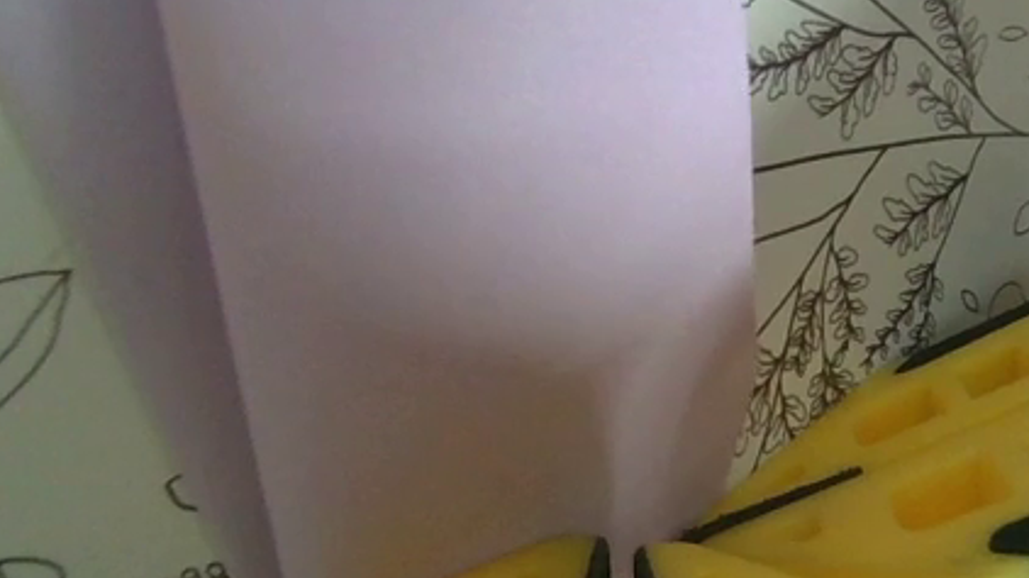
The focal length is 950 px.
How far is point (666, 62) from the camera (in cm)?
9.3
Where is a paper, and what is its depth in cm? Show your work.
Position in the image: (420, 86)
Edges: (24, 143), (750, 120)
Span in pixels = √((750 - 24)² + (143 - 120)²) = 726 px
Physical span ≈ 6.5 cm
Depth = focal length × physical span / span in pixels = 950 × 6.5 / 726 = 8.5 cm
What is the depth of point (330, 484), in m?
0.080
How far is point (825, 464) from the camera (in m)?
0.104
